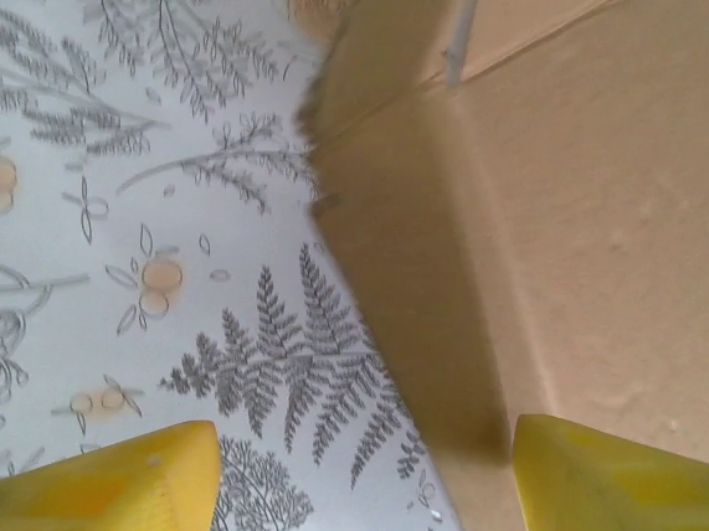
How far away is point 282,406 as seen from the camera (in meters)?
0.181

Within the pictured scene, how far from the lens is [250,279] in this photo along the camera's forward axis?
179mm

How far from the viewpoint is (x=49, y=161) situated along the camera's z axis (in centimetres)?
15.6

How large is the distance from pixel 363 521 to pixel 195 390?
85 millimetres

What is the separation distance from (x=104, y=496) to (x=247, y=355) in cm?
10.4

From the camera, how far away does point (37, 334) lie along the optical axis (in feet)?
0.497

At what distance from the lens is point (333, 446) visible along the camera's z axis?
0.187m

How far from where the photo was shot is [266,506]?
6.92 inches

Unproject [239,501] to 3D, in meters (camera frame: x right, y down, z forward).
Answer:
(-0.041, 0.085, 0.172)

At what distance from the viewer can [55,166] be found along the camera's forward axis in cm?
15.6

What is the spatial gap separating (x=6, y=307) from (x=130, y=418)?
5.2 cm

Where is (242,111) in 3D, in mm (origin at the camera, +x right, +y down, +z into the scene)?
(-42, -58, 182)

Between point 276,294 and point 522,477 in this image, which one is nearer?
point 522,477

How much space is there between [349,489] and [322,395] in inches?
1.54

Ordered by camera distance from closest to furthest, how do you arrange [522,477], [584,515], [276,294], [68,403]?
1. [584,515]
2. [522,477]
3. [68,403]
4. [276,294]

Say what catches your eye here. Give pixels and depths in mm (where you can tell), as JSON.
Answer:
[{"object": "table", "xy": [143, 216], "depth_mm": 166}, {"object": "cardboard", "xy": [578, 216]}]

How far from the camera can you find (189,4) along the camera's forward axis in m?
0.177

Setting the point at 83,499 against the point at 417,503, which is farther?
the point at 417,503
